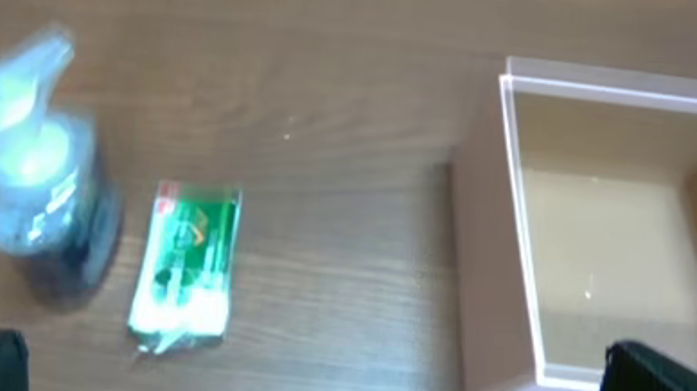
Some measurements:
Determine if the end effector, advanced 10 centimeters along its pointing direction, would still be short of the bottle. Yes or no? Yes
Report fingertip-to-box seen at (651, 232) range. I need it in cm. That's about 42.3 centimeters.
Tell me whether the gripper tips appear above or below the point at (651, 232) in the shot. The gripper tips appear below the point at (651, 232) in the shot.
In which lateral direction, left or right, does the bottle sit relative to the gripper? left
